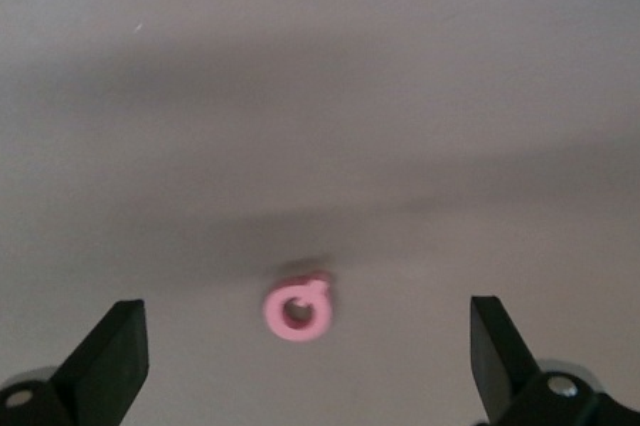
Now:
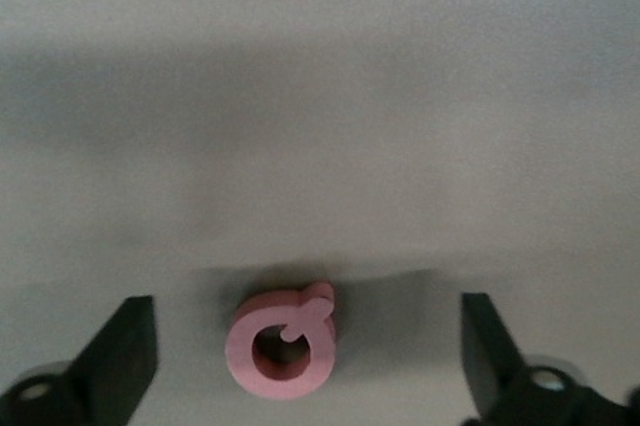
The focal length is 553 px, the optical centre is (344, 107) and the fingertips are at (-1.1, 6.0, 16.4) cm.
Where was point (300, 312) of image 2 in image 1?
[308, 289]
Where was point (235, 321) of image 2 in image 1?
[267, 294]
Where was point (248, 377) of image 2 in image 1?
[277, 327]
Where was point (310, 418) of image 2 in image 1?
[320, 352]
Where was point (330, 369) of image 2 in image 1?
[332, 322]
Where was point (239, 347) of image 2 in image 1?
[271, 310]
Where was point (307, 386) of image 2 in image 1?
[317, 333]
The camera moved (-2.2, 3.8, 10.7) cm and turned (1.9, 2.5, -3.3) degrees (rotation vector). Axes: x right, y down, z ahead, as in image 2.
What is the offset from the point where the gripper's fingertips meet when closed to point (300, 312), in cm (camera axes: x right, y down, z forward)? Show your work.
In image 1: (308, 289)
Lens distortion: small
With the camera's turn undone = (308, 289) rotated by (-1.9, -2.5, 3.3) degrees = (272, 307)
Shift in x = 272 - 300 = -28 px
Pixels from centre = 272 - 344 = -72 px
Depth = (focal length * move right - pixels from centre * move ahead) / shift = (553 * (-2.2) - (-72) * 10.7) / (-28) = (-1216.6 - (-770.4)) / (-28) = -446.2 / (-28) = 15.9 cm
Right of the camera = (x - centre x) * depth / focal length = (300 - 344) * 15.9 / 553 = -1.3 cm
Down from the camera = (y - centre y) * depth / focal length = (312 - 107) * 15.9 / 553 = 5.9 cm
From the fingertips = (right, down, depth) - fingertips = (-1.3, 5.9, 15.9) - (-1.1, 6.0, 16.4) = (-0.2, -0.1, -0.5) cm
If I closed now, would that point be between the fingertips? yes
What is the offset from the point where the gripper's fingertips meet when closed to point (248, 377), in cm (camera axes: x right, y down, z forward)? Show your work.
In image 1: (277, 327)
Lens distortion: small, but the parallax is too slight for a reliable depth
Estimated depth ≈ 16.1 cm
Right of the camera = (x - centre x) * depth / focal length = (248 - 344) * 16.1 / 553 = -2.8 cm
Down from the camera = (y - centre y) * depth / focal length = (377 - 107) * 16.1 / 553 = 7.9 cm
From the fingertips = (right, down, depth) - fingertips = (-2.8, 7.9, 16.1) - (-1.1, 6.0, 16.4) = (-1.7, 1.9, -0.3) cm
If I closed now, would that point be between the fingertips? no
